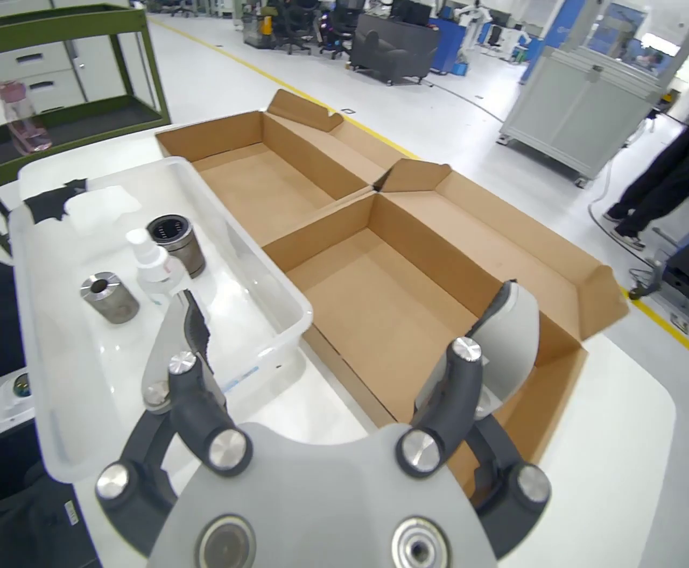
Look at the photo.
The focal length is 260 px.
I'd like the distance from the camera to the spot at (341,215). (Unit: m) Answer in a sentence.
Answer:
In this image, the depth of the spot at (341,215) is roughly 0.36 metres.
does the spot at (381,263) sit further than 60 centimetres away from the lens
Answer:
Nope.
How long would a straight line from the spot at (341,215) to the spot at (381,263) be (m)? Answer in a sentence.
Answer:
The 3D distance between the spot at (341,215) and the spot at (381,263) comes to 0.09 metres.
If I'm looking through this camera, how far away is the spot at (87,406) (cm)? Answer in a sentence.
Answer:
Looking through the camera, the spot at (87,406) is about 24 centimetres away.
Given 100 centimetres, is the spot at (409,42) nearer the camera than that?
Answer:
Nope.
